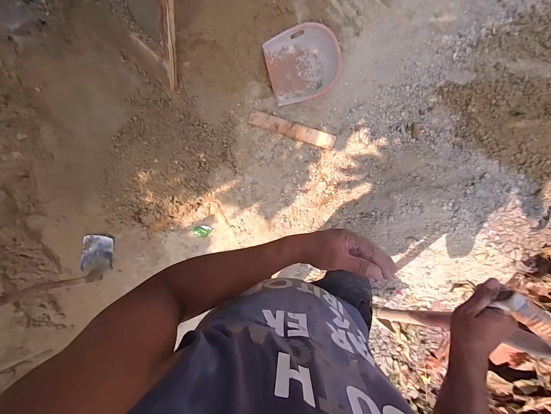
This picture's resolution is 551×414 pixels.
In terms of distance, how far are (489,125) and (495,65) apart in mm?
365

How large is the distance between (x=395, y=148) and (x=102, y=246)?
1727 millimetres

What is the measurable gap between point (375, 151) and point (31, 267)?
2.03 meters

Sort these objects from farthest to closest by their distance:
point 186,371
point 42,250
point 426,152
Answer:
point 42,250
point 426,152
point 186,371

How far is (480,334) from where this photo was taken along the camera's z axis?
1.329 feet

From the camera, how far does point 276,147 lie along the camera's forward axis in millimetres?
1516

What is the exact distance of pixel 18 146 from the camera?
1.42m

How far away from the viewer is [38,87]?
1.53 metres

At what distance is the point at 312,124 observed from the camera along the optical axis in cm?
150.2

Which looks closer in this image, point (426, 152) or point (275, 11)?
point (426, 152)

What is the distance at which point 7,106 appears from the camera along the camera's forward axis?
1.46m

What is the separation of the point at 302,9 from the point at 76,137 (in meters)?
1.50

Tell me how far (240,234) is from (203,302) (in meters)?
1.08

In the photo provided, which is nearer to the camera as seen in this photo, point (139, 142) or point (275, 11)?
point (139, 142)

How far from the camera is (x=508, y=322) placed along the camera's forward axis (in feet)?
1.32

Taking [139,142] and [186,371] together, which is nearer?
[186,371]

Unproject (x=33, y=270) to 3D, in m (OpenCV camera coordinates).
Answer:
(-1.343, 0.352, 1.413)

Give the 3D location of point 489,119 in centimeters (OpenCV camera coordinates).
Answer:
(100.3, -41.1, 119.1)

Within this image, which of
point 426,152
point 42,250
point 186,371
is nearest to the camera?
point 186,371

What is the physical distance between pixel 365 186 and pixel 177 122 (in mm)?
1133

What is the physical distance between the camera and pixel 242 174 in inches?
58.95

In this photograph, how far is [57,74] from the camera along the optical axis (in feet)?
5.16

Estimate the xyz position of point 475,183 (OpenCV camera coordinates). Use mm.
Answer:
(896, -106, 1140)
